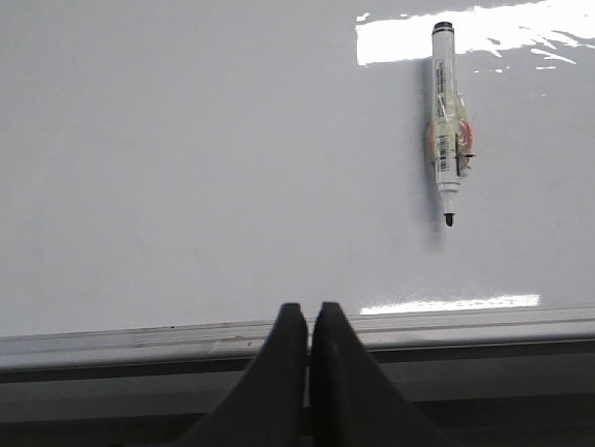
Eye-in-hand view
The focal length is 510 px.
**Question:** Where along the depth axis is point (290, 138), counting from the camera in centimetres?
**Answer:** 35

**Question:** Depth of point (1, 298) from the viewer in centimetres?
**Answer:** 33

**Question:** Estimate how far from the lens point (399, 404) is. (in centimetres)
**Answer:** 8

**Question:** how far is point (473, 179) from point (399, 404) in real life
(in centimetres)
**Answer:** 28

**Question:** Can you tell how far point (52, 205) is from the camera in centimetres?
**Answer:** 34

**Question:** is point (473, 179) further away than 69 cm from cam
Answer yes or no.
**Answer:** no

**Question:** I'd like the distance from the camera to point (157, 189). (in centimetres)
**Answer:** 34

